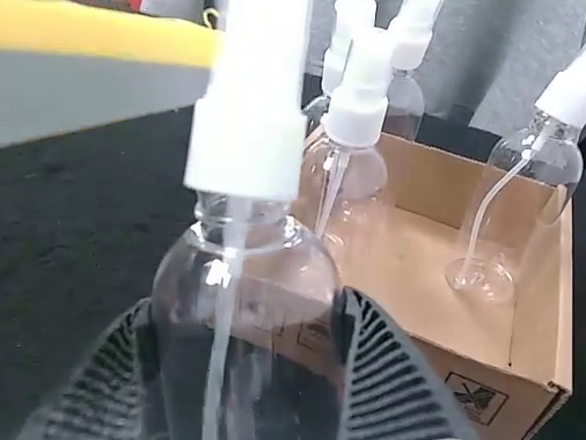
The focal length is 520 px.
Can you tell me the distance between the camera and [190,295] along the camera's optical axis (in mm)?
112

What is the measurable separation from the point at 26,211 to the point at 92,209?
0.120 feet

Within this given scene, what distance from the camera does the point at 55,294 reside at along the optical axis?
0.26 meters

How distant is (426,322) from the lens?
27.2 cm

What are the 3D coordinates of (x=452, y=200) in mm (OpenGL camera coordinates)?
(97, 12, -324)

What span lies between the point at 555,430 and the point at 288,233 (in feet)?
0.62

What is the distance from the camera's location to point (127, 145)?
0.36m

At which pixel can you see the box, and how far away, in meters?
[543,327], 0.229 meters

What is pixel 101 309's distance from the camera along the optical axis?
25.6cm

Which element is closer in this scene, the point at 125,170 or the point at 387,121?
the point at 387,121

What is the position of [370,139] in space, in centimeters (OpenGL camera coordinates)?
(3.1, 3.2, -21.1)

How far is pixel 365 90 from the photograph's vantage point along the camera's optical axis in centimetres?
19.9

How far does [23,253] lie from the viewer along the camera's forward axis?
27.8 centimetres

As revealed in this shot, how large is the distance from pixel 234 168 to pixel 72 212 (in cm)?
23.9

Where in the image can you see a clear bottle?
[246, 292]

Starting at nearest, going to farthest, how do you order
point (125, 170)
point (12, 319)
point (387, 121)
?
point (12, 319) < point (387, 121) < point (125, 170)

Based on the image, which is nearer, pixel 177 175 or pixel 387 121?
pixel 387 121

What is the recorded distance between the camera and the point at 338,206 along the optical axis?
0.23 m
